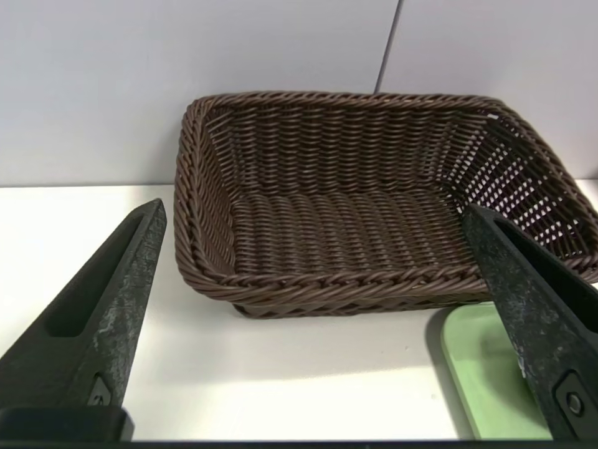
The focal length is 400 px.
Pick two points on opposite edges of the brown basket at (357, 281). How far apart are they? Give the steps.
Real size ≈ 29.9 cm
Opposite edges: (174, 209), (581, 192)
Size in pixels = √((581 − 174)² + (209 − 192)²) = 407 px
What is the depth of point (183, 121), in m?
0.317
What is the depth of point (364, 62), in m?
0.340
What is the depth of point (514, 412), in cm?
28.8
